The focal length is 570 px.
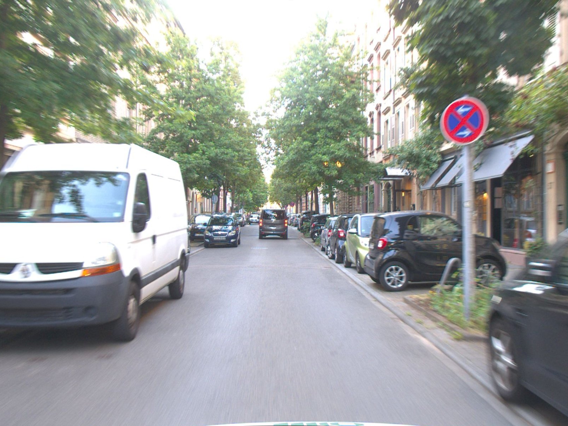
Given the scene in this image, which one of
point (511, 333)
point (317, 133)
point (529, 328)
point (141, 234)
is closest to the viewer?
point (529, 328)

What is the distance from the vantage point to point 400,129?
30209mm

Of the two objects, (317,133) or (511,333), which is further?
(317,133)

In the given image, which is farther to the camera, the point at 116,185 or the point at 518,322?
the point at 116,185

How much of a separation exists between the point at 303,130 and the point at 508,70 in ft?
64.9

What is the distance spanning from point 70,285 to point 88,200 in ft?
7.42

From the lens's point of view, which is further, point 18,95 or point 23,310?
point 18,95

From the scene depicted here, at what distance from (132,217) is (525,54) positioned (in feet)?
19.7

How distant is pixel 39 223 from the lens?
6.81 meters

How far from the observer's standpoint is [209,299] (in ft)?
34.5

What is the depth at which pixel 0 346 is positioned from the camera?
6.73m

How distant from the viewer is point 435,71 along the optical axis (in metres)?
8.69

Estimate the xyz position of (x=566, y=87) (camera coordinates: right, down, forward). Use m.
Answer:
(5.35, -2.26, 10.81)

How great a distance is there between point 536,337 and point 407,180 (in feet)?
84.4

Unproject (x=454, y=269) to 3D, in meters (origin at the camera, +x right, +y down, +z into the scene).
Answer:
(3.43, 1.09, 11.53)

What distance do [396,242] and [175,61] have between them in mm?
5364

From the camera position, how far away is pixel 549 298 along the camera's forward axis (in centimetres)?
415

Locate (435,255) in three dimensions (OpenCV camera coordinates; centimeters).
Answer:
(303, 82, 1144)

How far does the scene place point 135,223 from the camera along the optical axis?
23.0 ft

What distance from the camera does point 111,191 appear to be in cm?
830

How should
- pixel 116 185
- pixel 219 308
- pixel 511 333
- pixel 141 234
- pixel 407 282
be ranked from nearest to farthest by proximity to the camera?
pixel 511 333, pixel 141 234, pixel 116 185, pixel 219 308, pixel 407 282

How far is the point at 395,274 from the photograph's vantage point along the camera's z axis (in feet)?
37.7

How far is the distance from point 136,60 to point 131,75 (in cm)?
70
